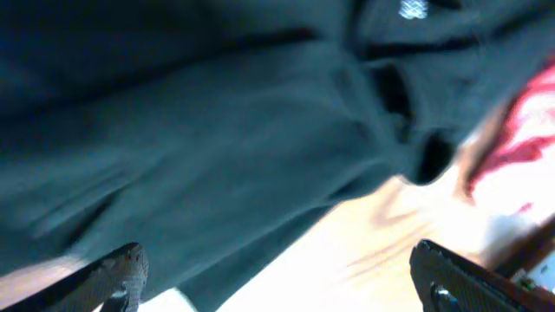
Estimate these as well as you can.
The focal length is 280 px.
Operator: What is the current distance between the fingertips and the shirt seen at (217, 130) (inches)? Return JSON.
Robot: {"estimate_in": 3.9}
